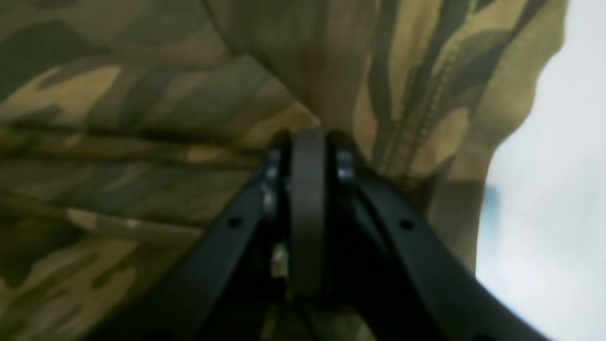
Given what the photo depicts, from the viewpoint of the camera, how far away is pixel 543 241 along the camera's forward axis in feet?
0.376

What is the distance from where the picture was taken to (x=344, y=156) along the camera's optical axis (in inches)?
3.88

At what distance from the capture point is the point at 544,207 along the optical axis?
11.3 cm

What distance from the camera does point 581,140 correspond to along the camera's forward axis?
10.8 cm

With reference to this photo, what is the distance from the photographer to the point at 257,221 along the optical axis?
0.278 ft

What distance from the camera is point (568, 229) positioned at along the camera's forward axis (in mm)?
113

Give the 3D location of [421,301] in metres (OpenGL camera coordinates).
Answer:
(0.019, -0.021, -0.062)

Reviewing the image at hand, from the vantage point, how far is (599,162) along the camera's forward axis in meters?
0.108

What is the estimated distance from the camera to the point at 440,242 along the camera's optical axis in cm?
7.6

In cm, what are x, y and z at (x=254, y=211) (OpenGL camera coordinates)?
(-1.0, -0.9, -8.7)

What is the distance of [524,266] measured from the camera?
4.61 inches

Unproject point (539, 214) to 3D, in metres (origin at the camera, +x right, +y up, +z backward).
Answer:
(0.069, -0.013, -0.113)

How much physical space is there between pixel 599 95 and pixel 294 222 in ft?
0.292
